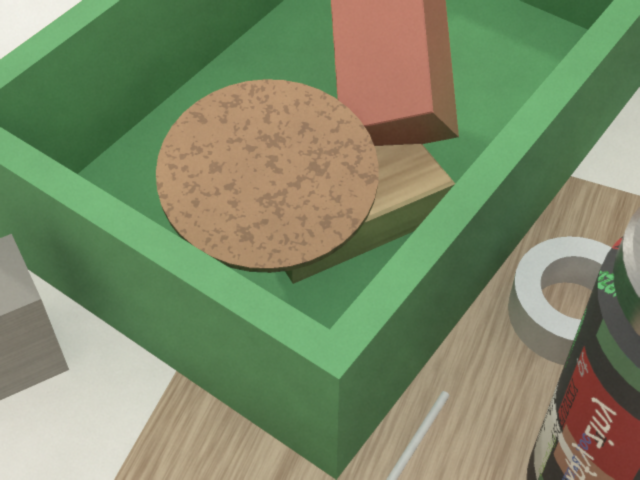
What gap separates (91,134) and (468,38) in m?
0.204

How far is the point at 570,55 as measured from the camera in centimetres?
40.4

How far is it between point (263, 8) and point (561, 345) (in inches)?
9.81

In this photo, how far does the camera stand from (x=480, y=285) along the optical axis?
16.30 inches

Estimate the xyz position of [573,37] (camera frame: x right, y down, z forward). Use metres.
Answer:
(0.134, -0.107, 0.520)

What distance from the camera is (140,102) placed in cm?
47.4

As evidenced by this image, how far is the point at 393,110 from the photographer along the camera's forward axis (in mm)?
407

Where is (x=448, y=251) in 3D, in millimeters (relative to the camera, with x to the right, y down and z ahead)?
(45, 4, 345)

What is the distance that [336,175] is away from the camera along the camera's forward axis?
1.297 ft

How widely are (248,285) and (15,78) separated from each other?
143 millimetres

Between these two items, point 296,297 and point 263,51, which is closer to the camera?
point 296,297

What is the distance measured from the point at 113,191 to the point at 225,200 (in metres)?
0.087

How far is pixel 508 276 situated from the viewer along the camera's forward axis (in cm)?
42.7

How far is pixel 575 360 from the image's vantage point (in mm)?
291

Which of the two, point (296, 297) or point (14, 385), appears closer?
point (14, 385)

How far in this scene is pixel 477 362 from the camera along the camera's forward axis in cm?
40.0

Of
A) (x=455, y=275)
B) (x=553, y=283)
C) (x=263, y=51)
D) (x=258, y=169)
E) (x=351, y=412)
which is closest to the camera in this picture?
(x=351, y=412)
